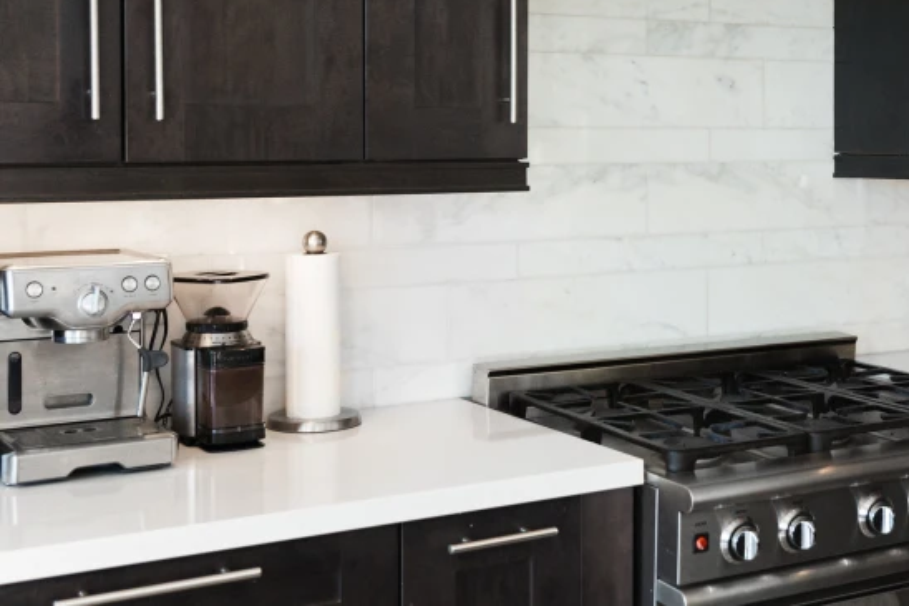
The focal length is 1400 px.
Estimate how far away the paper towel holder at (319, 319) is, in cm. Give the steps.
Opposite edges: (314, 230), (314, 433)
Physical size ~ 38.2 cm
Apparent size = 433 - 230 = 203 px
Depth = focal length * physical size / apparent size = 1400 * 38.2 / 203 = 263.4 cm
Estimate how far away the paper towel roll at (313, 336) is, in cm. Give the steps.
Opposite edges: (314, 253), (314, 420)
Physical size ~ 31.4 cm
Apparent size = 420 - 253 = 167 px
Depth = focal length * physical size / apparent size = 1400 * 31.4 / 167 = 263.2 cm
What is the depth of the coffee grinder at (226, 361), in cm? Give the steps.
Opposite edges: (220, 270), (217, 449)
Physical size ~ 31.2 cm
Apparent size = sqrt((220 - 217)**2 + (449 - 270)**2) = 179 px
Depth = focal length * physical size / apparent size = 1400 * 31.2 / 179 = 244.0 cm
